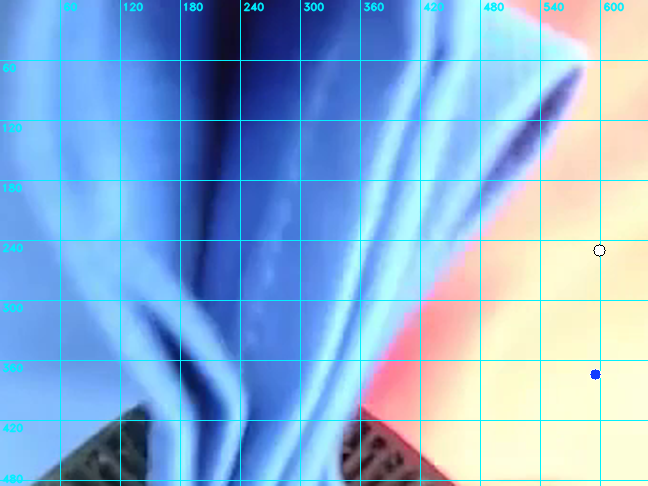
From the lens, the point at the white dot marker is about sixteen centimetres away.
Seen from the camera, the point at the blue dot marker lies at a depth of sixteen centimetres.
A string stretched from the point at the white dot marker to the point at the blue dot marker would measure two centimetres.
